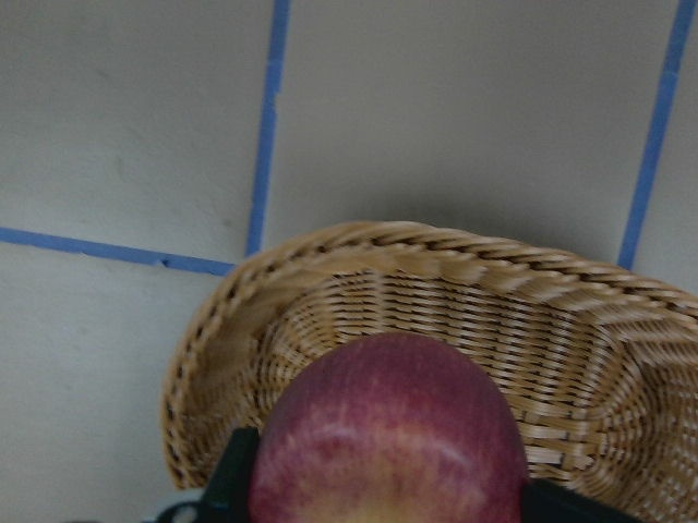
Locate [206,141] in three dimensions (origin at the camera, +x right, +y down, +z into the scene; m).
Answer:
(-0.086, -0.072, 0.303)

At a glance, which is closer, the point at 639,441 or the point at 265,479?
the point at 265,479

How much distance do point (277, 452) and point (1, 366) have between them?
11.93 inches

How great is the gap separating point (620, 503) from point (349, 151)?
263mm

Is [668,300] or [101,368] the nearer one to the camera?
[668,300]

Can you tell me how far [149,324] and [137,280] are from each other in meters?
0.029

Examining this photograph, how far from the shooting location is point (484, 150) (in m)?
0.294

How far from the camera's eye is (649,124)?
0.949ft

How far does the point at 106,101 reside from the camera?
0.303 m

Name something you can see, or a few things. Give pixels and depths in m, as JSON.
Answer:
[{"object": "red apple", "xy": [387, 425], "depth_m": 0.132}]

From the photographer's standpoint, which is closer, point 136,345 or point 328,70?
point 328,70

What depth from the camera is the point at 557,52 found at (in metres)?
0.284

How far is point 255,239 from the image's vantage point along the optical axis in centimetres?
31.1

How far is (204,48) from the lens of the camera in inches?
11.56

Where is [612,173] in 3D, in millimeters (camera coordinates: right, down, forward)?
(152, -51, 296)

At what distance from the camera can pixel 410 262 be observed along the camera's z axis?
0.884 feet

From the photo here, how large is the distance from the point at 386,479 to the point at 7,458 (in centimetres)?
34.5

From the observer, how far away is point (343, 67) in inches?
11.43
